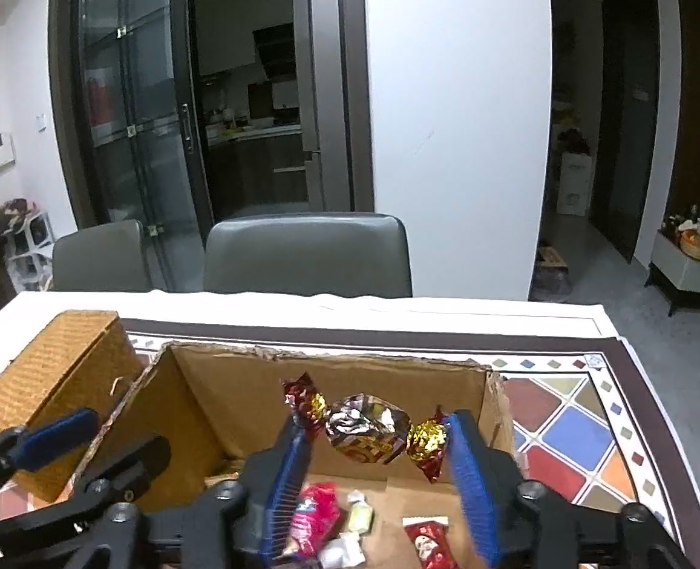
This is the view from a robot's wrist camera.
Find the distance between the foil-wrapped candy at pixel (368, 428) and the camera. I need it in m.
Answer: 0.122 metres
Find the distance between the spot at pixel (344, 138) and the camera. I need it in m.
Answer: 1.311 metres
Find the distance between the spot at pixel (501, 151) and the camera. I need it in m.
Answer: 1.097 metres
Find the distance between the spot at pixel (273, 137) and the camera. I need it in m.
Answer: 3.124 metres
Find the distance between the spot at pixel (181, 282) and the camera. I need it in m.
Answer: 1.790 metres
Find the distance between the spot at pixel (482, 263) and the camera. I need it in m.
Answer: 1.304 metres
